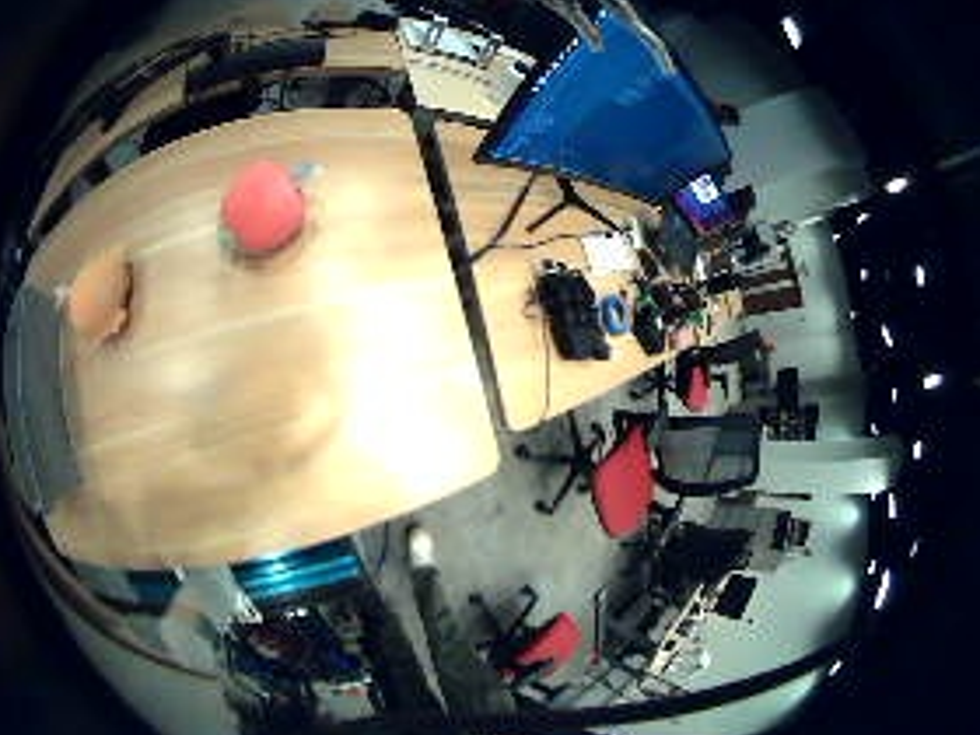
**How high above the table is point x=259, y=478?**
0mm

